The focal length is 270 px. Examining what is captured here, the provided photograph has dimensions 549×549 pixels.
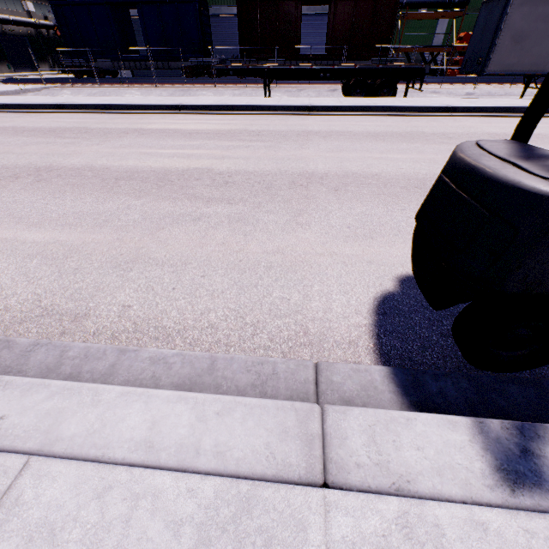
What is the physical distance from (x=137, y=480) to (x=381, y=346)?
5.22 ft

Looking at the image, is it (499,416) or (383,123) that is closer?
(499,416)

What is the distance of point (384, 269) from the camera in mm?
2656

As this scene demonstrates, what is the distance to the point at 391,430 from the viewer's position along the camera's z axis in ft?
4.05

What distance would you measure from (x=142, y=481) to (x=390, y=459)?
1.02m

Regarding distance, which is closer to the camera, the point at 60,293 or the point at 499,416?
the point at 499,416

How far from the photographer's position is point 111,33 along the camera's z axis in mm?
20922

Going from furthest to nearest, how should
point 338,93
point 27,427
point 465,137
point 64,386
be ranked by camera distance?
1. point 338,93
2. point 465,137
3. point 64,386
4. point 27,427

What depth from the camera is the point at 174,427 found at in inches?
49.1

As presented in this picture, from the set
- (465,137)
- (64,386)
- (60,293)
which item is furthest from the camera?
(465,137)

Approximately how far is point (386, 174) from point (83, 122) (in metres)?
10.0

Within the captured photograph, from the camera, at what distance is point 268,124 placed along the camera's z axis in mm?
8672

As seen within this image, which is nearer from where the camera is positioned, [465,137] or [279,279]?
[279,279]

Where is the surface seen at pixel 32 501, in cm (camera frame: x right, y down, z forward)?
(-94, 88, 106)

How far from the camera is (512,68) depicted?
12.3 metres

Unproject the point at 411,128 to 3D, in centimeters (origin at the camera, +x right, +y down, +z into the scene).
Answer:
(405, -433, 812)

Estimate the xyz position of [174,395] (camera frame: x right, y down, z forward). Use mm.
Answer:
(-498, 601, 1368)

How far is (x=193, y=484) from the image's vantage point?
43.3 inches

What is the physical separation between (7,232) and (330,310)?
12.7ft

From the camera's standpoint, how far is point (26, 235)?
127 inches

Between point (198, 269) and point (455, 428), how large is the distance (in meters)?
2.24

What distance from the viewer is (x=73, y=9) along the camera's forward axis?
798 inches

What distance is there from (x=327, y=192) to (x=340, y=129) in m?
4.91
